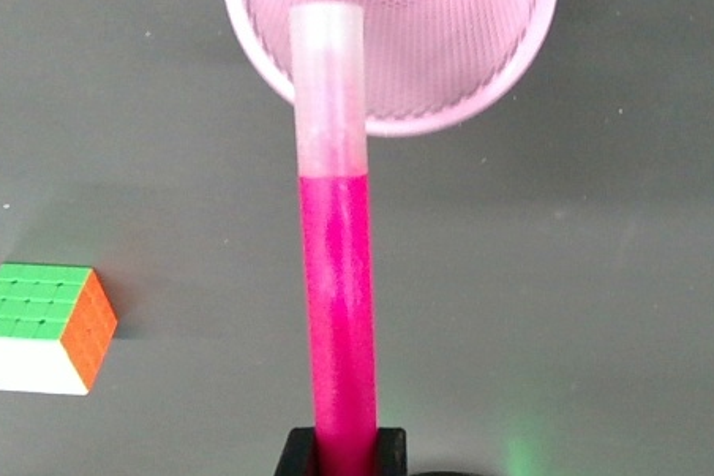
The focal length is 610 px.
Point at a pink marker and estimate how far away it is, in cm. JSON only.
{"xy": [327, 54], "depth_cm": 12.3}
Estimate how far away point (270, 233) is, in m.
0.368
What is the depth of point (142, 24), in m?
0.274
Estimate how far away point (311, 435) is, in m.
0.154
